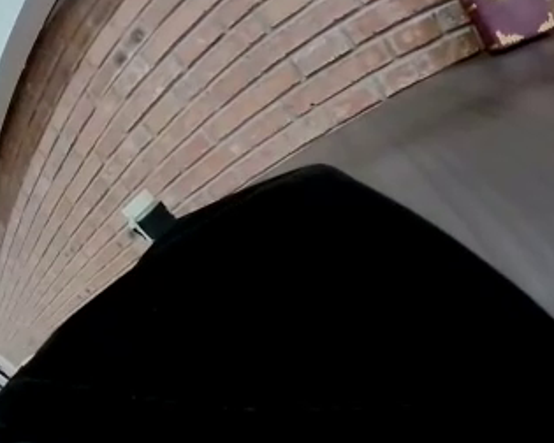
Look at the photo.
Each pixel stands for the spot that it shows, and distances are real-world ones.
distance the point at x=99, y=50 to the point at x=320, y=72: 53.1 cm
distance the point at x=32, y=192 to the point at x=123, y=53: 66.9 cm
distance the point at x=48, y=60 to the point at x=349, y=53: 76.4 cm
the point at x=32, y=192 or the point at x=99, y=50 farther away: the point at x=32, y=192
the point at x=48, y=60 distance from lens: 54.3 cm
